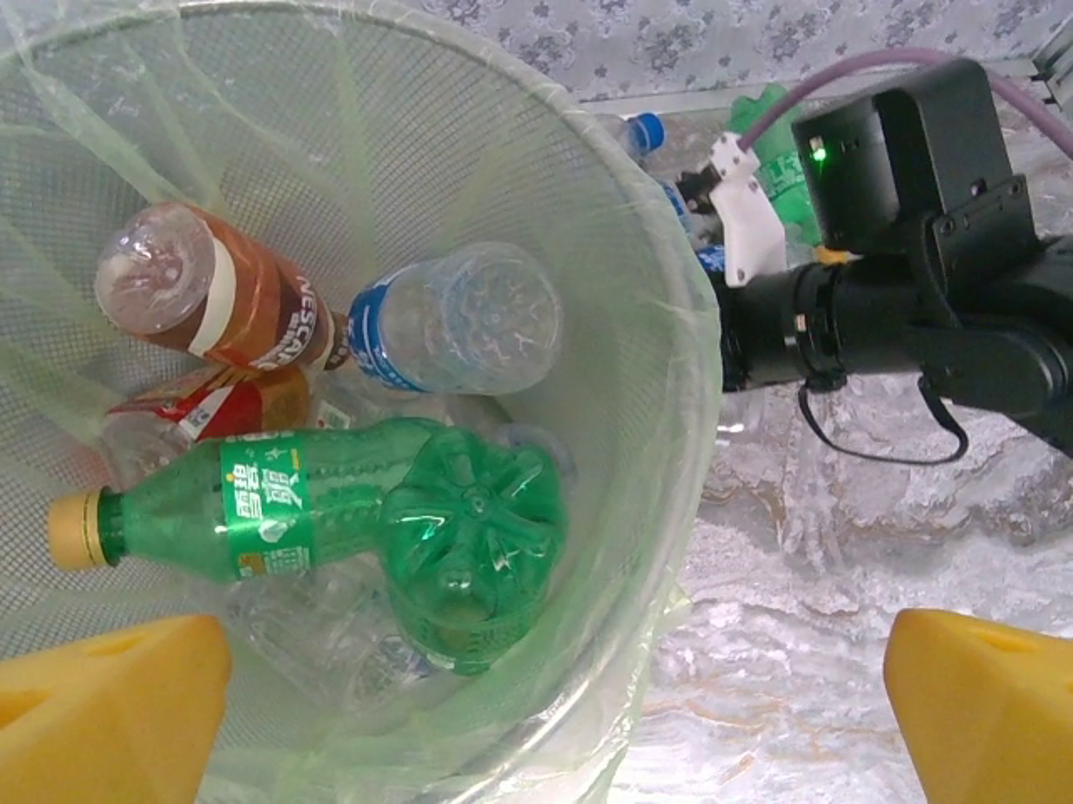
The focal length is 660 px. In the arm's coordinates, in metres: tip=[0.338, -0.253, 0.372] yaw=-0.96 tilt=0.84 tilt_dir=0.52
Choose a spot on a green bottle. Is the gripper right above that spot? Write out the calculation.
Green bottle: at (460, 515)
Where the gripper would land: (520, 659)
Gap right in the image ≈ -0.017 m
Gap up in the image ≈ 0.040 m
Image right, in the arm's axes = (cos(yaw), sin(yaw)) = (cos(-0.96), sin(-0.96)) = (0.574, -0.819)
Image up, in the arm's axes = (-sin(yaw), cos(yaw)) = (0.819, 0.574)
Move = gap right × image right + gap up × image up = -0.017 × (0.574, -0.819) + 0.040 × (0.819, 0.574) = (0.023, 0.037) m
New position = tip + move = (0.338, -0.253) + (0.023, 0.037) = (0.361, -0.216) m
Distance to move = √(0.023² + 0.037²) = 0.044 m
Lined up (within 0.02 m)? 0.044 ≥ 0.02, so no
